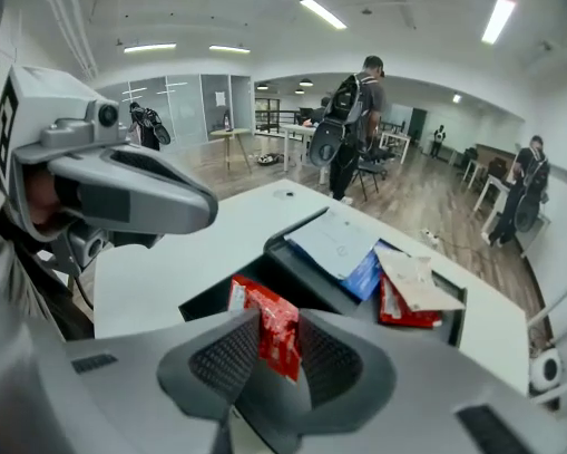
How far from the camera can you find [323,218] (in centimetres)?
22.9

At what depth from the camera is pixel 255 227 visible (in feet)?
1.192

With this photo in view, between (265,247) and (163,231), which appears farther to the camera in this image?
(265,247)

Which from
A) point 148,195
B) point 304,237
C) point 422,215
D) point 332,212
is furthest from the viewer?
point 422,215

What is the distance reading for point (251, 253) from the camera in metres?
0.301

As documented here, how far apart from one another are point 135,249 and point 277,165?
9.835ft

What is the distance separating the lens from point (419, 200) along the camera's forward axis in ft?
7.186

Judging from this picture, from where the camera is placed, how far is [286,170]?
2843mm

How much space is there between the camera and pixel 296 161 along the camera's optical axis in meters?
3.255

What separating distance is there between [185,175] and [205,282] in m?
0.201

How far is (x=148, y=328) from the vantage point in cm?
17.7

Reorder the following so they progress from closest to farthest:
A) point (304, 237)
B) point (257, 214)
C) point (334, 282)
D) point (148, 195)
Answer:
point (148, 195) < point (334, 282) < point (304, 237) < point (257, 214)

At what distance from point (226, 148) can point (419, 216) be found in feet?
9.998

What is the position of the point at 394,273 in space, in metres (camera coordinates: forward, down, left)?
(0.155, 0.049, -0.117)

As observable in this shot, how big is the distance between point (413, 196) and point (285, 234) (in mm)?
2951

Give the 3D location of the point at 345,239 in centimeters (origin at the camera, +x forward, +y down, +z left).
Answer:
(20.4, 1.5, -7.8)

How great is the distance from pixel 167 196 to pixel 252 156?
379.1 centimetres

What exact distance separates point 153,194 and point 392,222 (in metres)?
2.086

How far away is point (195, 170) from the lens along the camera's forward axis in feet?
9.674

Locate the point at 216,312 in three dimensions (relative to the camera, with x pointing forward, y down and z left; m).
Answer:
(0.201, 0.115, 0.089)

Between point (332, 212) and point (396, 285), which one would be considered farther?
point (332, 212)

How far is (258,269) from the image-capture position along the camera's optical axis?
219mm

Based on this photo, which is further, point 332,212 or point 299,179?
point 299,179
